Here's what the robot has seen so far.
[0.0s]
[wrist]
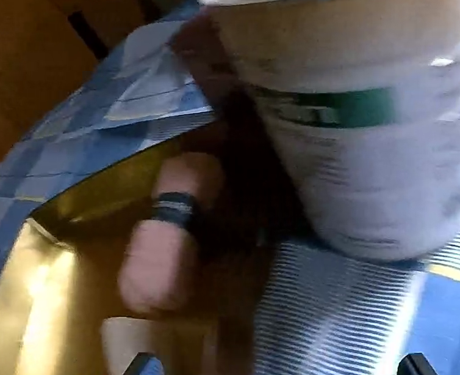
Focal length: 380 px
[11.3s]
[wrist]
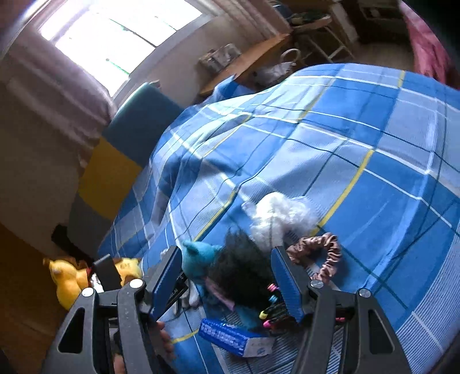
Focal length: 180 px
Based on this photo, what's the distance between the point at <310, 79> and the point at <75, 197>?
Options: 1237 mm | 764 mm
1237 mm
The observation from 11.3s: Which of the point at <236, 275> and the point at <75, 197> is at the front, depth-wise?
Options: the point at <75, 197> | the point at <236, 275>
the point at <236, 275>
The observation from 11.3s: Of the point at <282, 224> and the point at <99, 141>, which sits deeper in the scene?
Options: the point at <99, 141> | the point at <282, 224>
the point at <99, 141>
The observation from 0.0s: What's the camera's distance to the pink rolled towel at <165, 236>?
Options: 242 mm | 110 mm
242 mm
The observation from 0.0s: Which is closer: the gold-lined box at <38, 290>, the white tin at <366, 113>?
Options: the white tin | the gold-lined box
the white tin
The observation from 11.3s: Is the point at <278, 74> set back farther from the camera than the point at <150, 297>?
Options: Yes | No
Yes
